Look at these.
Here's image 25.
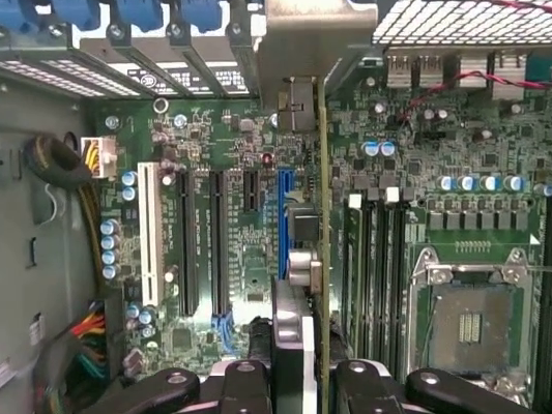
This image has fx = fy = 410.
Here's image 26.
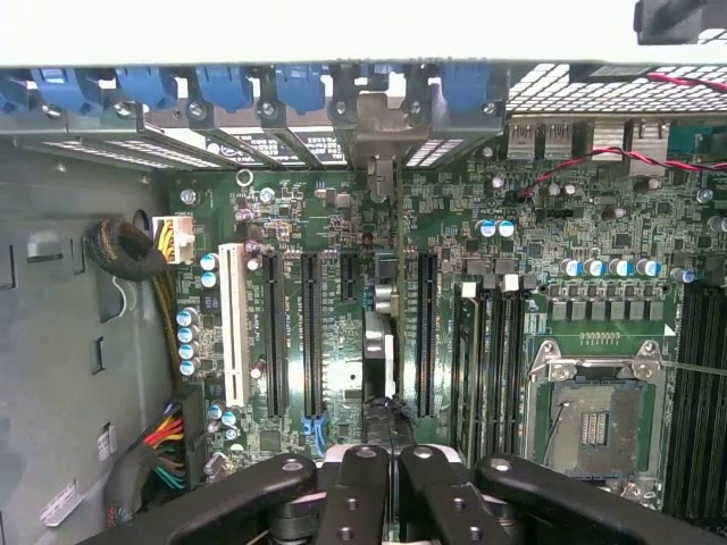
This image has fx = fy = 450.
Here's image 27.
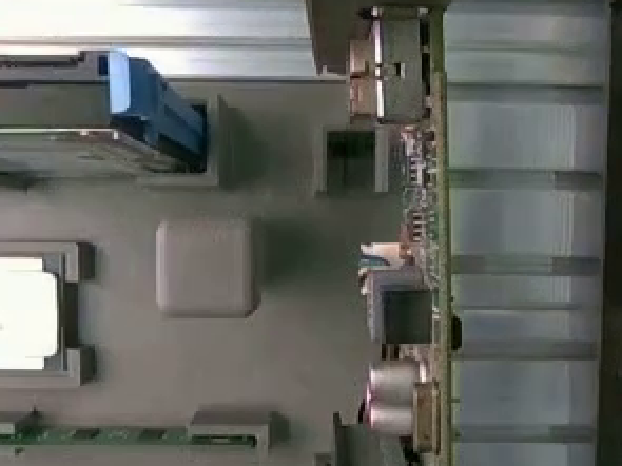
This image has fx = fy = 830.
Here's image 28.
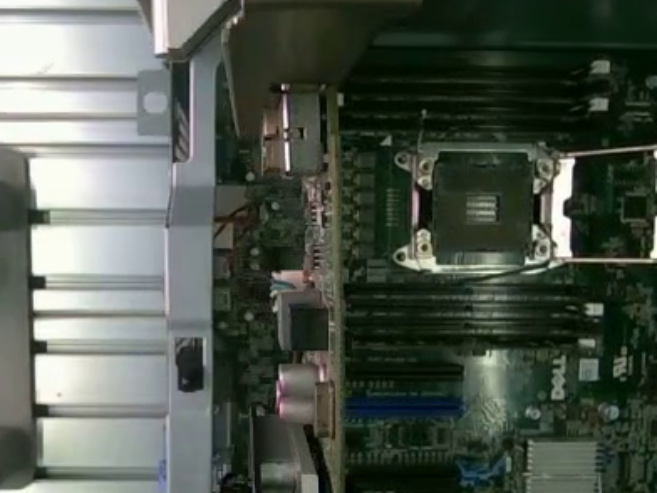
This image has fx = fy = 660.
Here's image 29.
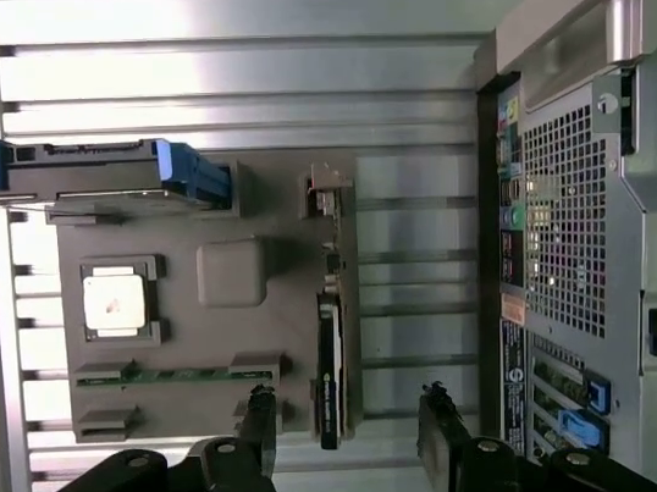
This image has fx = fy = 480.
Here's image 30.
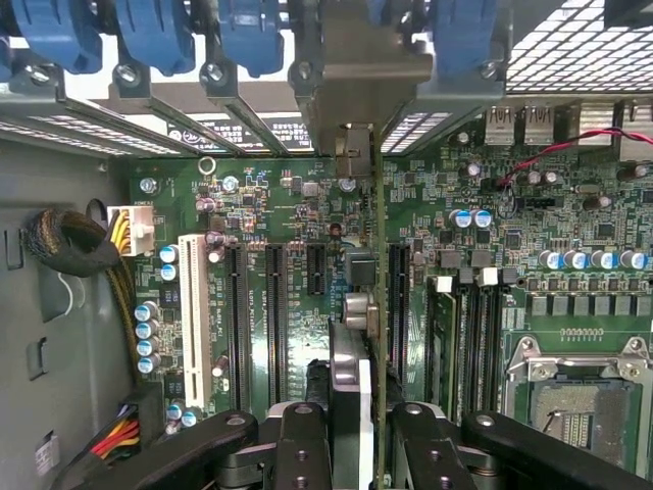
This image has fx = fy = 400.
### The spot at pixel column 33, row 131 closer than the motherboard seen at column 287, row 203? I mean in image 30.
Yes.

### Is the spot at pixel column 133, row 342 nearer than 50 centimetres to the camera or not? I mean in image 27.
Yes.

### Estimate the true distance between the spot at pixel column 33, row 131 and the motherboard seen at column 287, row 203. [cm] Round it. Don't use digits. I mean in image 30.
Eleven centimetres.

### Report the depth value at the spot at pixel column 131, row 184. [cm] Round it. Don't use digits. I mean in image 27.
Thirty-eight centimetres.

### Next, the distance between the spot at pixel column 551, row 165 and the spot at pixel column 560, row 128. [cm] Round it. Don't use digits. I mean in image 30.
Two centimetres.

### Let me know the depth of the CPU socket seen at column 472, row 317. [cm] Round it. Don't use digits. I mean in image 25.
Twenty-six centimetres.

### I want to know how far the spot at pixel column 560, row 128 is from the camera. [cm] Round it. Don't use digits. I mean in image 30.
Eighteen centimetres.

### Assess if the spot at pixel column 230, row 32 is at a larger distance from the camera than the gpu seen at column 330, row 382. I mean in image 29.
Yes.

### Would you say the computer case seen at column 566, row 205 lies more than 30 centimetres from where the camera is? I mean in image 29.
No.

